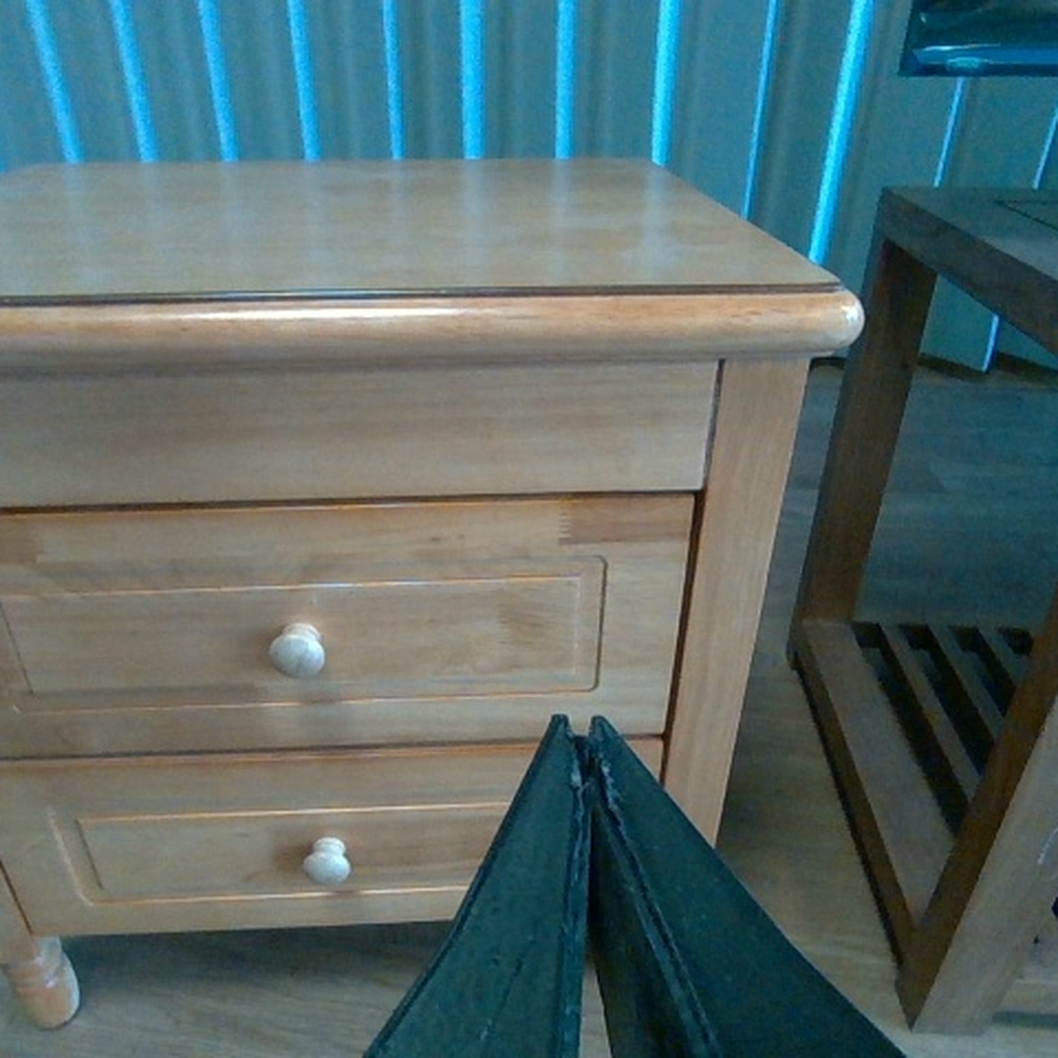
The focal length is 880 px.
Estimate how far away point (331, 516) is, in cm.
39.6
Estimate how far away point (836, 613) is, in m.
0.903
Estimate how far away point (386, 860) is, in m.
0.518
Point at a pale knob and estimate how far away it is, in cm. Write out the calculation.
Position in the image: (296, 651)
Endpoints: (270, 651), (325, 651)
Span in the image = 325 - 270 = 55 px
True span: about 2.6 cm
Distance from the camera = focal length * true span / span in the image = 880 * 2.6 / 55 = 41.6 cm
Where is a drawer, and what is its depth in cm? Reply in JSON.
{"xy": [91, 633], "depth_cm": 42.7}
